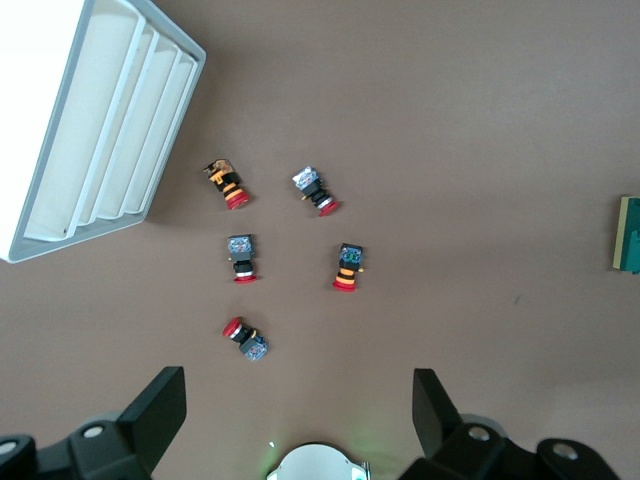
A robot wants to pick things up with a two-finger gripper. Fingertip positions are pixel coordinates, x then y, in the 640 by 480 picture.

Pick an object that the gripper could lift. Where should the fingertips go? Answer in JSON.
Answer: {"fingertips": [[227, 258], [259, 257]]}

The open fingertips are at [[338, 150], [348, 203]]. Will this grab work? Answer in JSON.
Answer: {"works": false, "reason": "misses"}

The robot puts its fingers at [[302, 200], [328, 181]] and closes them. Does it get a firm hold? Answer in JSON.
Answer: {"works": true}

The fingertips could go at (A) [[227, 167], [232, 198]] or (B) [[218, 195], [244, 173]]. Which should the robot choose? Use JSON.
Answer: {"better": "B", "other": "too_narrow"}

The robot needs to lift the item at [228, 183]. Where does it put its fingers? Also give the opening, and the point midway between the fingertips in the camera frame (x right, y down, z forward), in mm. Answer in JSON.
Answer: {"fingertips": [[216, 191], [242, 174]], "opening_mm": 50, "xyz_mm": [-150, -99, 624]}

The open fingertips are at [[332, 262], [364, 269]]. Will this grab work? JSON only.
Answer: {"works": true}

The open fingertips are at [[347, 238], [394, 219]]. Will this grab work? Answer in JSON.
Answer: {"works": false, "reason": "finger_hits_object"}

